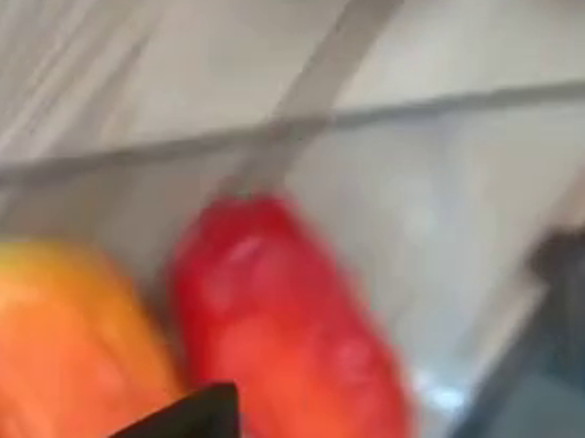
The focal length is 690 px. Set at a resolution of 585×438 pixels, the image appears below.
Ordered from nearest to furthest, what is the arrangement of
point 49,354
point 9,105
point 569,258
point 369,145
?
1. point 49,354
2. point 9,105
3. point 369,145
4. point 569,258

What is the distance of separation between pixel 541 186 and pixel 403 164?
2.66 inches

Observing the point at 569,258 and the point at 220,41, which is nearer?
the point at 220,41

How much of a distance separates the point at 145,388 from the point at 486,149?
159 mm

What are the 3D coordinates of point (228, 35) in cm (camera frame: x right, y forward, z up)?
(-1.9, 23.4, 5.8)

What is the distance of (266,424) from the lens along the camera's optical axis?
20.1 centimetres

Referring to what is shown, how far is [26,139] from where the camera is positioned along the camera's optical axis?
0.223 meters

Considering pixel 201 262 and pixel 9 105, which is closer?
pixel 201 262

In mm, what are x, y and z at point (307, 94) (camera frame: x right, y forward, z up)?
(6, 245, 42)

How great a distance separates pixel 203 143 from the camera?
237 millimetres

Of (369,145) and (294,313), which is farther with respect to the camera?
(369,145)

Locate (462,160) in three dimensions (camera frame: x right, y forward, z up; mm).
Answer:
(67, 268, 23)

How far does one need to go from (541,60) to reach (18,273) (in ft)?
0.668

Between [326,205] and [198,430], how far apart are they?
17.0 cm

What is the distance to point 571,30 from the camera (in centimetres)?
27.2

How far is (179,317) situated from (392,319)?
0.327 ft

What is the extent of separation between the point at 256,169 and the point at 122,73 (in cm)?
5.0

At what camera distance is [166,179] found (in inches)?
9.25

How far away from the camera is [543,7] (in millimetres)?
266

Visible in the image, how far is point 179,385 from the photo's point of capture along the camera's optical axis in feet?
0.660

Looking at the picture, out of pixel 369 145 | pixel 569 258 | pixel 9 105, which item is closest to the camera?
pixel 9 105

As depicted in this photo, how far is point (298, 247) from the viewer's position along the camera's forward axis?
0.194 meters

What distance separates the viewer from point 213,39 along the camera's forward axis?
233 mm
